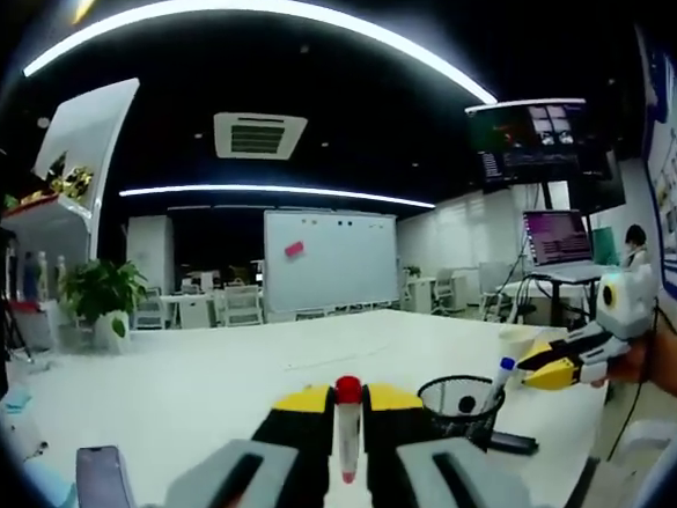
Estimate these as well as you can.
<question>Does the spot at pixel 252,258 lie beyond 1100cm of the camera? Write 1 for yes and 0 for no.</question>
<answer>0</answer>
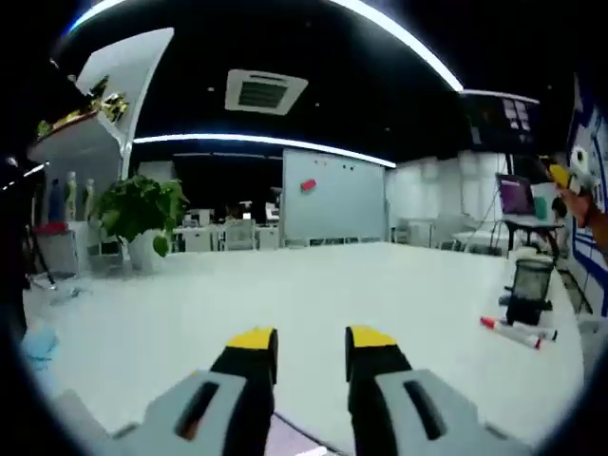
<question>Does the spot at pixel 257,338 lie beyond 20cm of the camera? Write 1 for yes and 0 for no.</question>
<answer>0</answer>
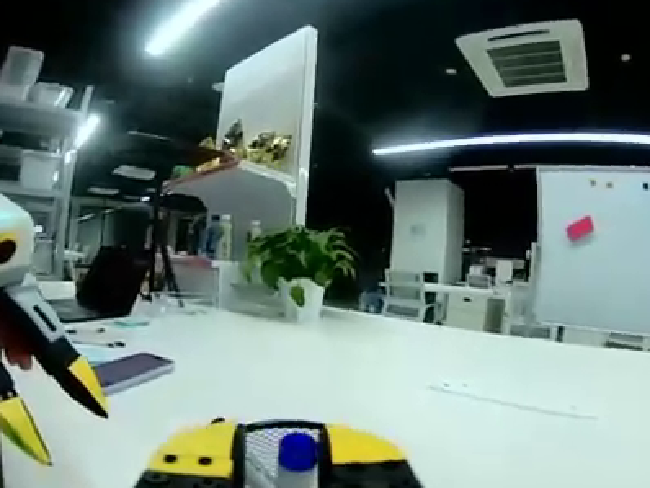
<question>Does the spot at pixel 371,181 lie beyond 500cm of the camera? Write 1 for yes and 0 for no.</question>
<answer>1</answer>
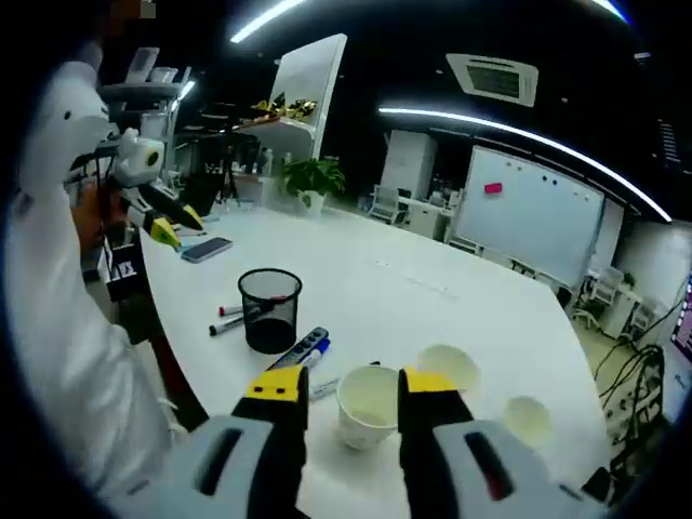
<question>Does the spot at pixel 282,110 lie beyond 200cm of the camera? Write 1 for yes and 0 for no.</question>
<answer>0</answer>
